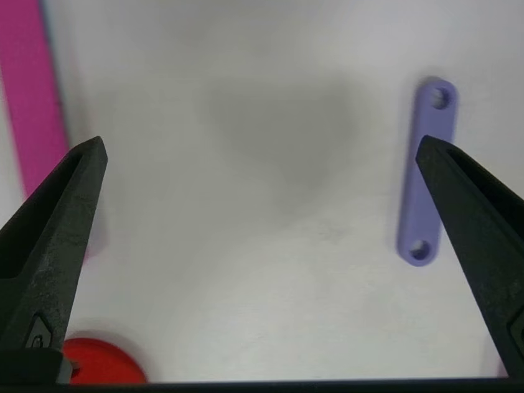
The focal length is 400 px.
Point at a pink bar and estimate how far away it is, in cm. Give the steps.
Pixel: (23, 56)
Opposite edges: (1, 75), (53, 64)
Size in the image = sqrt((53 - 1)^2 + (75 - 64)^2) = 53 px
Actual size ≈ 2.1 cm
Depth = focal length * actual size / size in the image = 400 * 2.1 / 53 = 15.8 cm
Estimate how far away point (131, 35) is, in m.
0.174
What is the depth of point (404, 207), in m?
0.190
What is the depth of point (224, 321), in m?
0.190
